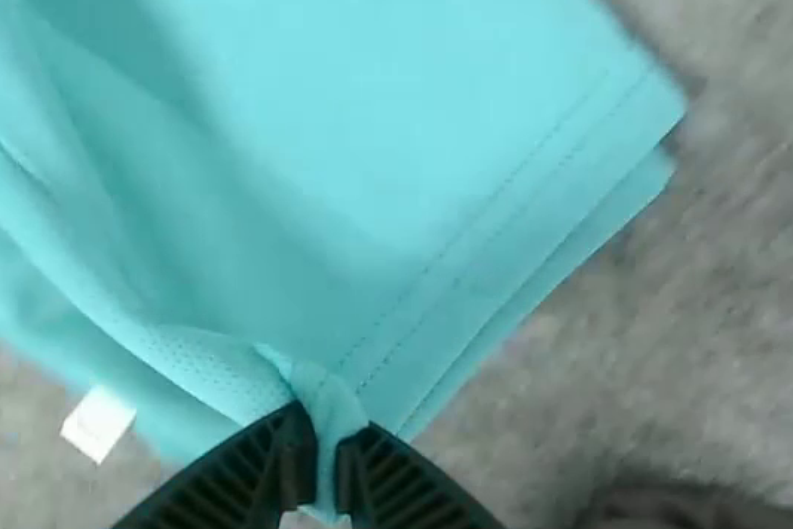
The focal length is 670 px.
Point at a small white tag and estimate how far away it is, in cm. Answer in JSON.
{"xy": [101, 416], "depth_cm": 20.3}
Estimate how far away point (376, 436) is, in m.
0.120
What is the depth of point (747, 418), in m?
0.200
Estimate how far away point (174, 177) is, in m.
0.164
